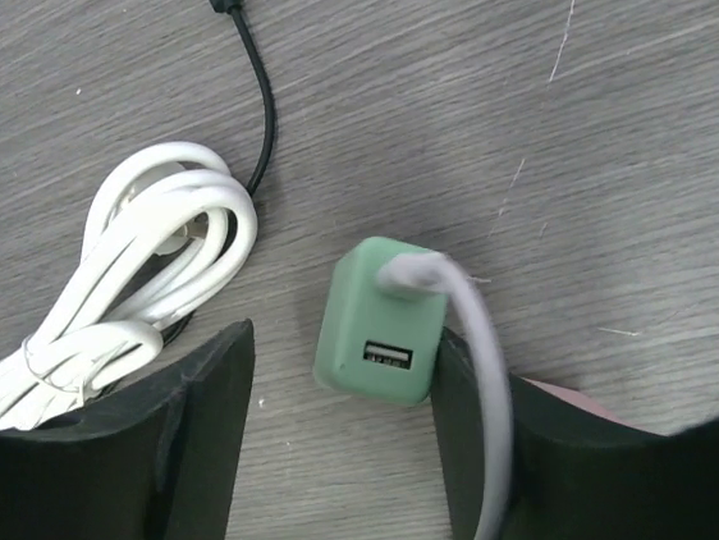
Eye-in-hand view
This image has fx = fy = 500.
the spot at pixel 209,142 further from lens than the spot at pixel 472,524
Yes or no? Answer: yes
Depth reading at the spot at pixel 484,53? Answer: 6.6 inches
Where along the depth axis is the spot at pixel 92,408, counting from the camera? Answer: 3.2 inches
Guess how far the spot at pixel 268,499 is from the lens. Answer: 7.7 inches
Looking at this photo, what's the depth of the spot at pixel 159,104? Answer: 7.9 inches
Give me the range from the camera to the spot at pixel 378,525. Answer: 7.2 inches
